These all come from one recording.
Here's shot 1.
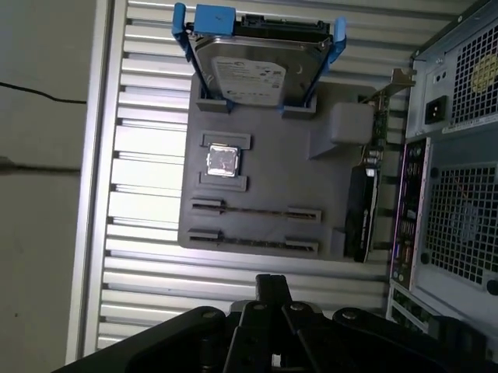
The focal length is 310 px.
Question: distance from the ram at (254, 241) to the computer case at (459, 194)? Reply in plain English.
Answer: The computer case at (459, 194) lies at a distance from the ram at (254, 241) of about 20.4 cm.

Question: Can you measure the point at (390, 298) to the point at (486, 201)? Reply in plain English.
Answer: From the point at (390, 298) to the point at (486, 201) it is 17.0 cm.

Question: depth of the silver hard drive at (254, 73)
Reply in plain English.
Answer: Seen from the camera, the silver hard drive at (254, 73) lies at a depth of 25.8 cm.

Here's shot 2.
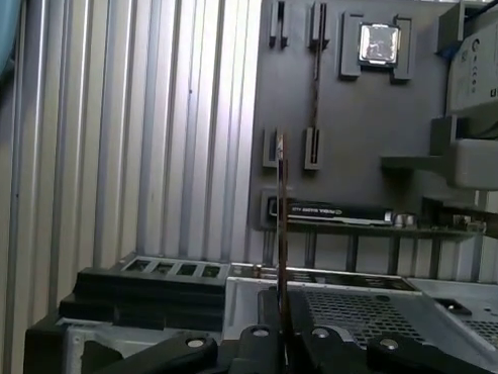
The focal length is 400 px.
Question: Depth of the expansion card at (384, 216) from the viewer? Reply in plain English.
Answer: Relative to the camera, the expansion card at (384, 216) sits at a depth of 29.2 cm.

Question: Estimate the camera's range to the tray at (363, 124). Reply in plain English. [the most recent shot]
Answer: The tray at (363, 124) is at a depth of 35.7 cm.

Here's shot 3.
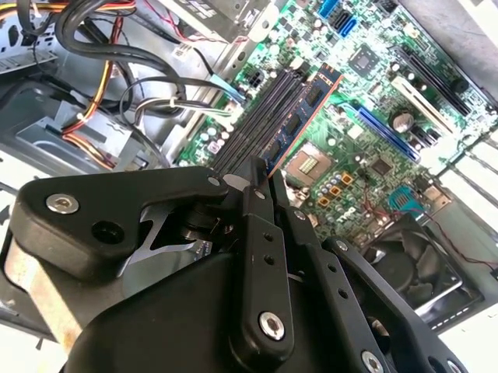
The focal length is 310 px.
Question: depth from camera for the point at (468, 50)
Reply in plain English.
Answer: The camera is separated from the point at (468, 50) by 24.3 cm.

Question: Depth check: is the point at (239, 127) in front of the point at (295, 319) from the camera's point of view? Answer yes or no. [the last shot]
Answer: No

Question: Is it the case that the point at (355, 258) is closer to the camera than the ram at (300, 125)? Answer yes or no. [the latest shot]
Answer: Yes

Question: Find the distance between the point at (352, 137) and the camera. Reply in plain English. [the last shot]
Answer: Seen from the camera, the point at (352, 137) lies at a depth of 32.2 cm.

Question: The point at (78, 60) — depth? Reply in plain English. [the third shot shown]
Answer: From where the picture was taken, the point at (78, 60) is about 28.9 cm away.

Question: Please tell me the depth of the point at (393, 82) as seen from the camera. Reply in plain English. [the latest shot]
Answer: The point at (393, 82) has a depth from the camera of 29.1 cm.

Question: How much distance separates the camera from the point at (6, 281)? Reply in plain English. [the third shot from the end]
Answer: The distance from the camera to the point at (6, 281) comes out to 117.4 cm.

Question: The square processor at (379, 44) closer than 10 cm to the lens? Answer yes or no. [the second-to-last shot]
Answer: No

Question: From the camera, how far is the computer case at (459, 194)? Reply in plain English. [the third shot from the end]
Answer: The camera is separated from the computer case at (459, 194) by 25.6 cm.

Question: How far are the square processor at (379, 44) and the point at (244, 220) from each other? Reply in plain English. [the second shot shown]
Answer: The 3D distance between the square processor at (379, 44) and the point at (244, 220) comes to 19.4 cm.

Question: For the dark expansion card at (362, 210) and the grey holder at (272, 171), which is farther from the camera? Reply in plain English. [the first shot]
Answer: Between the grey holder at (272, 171) and the dark expansion card at (362, 210), the one that lies farther from the camera is the grey holder.

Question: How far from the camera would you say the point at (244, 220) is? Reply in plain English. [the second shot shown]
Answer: Measured from the camera, the point at (244, 220) is 36.7 cm away.

